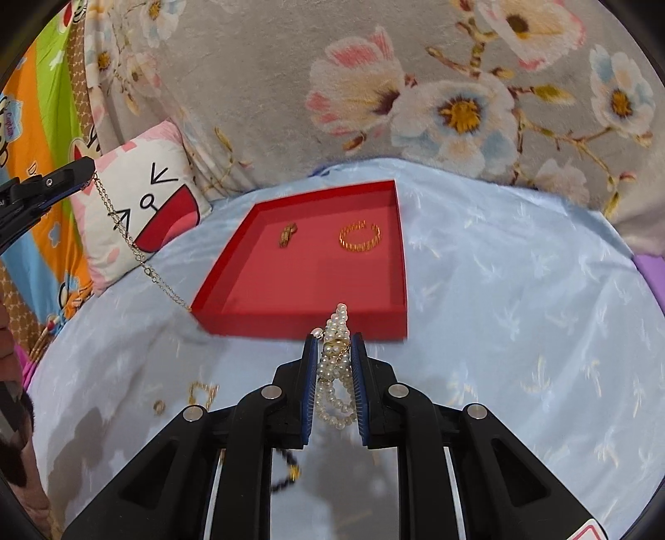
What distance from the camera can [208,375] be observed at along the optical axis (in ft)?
0.823

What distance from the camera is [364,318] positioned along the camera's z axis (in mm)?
217

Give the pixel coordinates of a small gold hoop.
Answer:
[158, 407]

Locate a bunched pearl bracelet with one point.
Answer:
[334, 373]

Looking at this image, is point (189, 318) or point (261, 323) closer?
point (261, 323)

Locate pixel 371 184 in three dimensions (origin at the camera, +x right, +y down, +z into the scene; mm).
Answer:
(57, -144, 370)

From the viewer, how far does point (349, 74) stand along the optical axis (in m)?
0.305

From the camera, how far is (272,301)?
0.316 meters

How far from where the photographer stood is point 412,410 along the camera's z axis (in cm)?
6.8

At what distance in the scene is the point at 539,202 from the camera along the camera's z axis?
0.309 m

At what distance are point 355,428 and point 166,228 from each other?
1.808ft

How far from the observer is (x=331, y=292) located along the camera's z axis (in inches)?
11.97

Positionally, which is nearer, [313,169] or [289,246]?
[289,246]

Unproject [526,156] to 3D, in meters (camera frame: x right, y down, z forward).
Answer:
(0.324, -0.207, 0.306)

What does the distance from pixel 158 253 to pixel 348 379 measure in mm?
564

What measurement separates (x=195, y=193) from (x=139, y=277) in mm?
243

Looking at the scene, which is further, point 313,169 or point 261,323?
point 313,169

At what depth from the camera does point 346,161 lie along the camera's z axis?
456mm

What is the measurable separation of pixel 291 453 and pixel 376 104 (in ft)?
1.540

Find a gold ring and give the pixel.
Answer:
[360, 237]
